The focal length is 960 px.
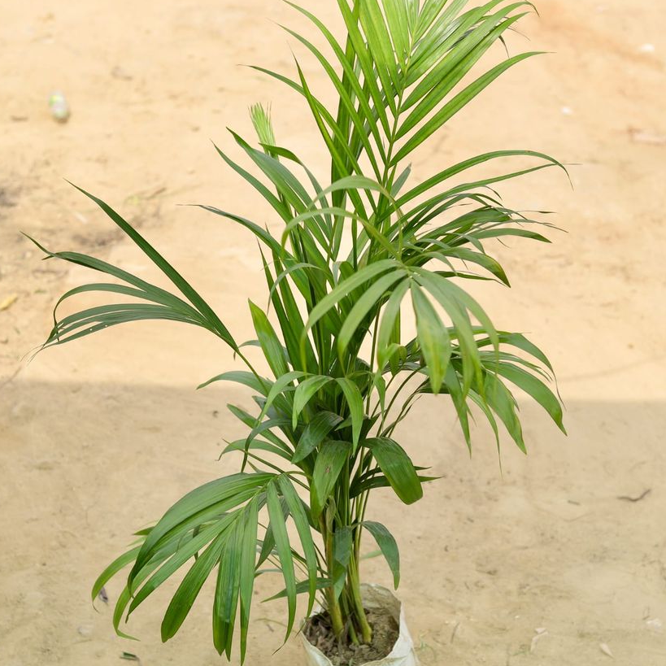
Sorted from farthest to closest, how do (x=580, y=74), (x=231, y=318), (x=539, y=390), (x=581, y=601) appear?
(x=580, y=74), (x=231, y=318), (x=581, y=601), (x=539, y=390)

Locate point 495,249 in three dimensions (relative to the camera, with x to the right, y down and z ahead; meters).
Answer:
(0.73, -0.38, 4.34)

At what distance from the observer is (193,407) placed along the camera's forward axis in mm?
3487

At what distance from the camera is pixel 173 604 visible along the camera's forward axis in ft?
5.65

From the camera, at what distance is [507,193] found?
4620mm

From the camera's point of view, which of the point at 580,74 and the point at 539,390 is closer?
the point at 539,390

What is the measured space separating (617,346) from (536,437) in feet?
2.19

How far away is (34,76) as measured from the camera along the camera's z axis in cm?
539

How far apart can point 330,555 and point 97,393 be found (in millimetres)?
1690

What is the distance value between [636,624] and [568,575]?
0.26m

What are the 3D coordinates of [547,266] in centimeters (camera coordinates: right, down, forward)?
(95, -30, 426)

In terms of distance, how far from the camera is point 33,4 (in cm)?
631

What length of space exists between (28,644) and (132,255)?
6.36 feet

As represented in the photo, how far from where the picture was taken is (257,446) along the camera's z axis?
1976 mm

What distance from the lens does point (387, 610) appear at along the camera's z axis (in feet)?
7.81

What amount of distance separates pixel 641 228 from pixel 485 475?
179cm

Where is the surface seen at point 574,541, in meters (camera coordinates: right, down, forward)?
(0.77, 0.66, 3.04)

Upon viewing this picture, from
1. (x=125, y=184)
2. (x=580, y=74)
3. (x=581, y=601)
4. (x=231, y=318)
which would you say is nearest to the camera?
(x=581, y=601)

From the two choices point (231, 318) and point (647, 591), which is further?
point (231, 318)

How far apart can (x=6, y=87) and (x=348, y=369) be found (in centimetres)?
404

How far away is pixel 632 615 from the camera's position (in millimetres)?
2761

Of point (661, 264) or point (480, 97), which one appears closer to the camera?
point (661, 264)

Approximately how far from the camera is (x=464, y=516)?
3.13 metres
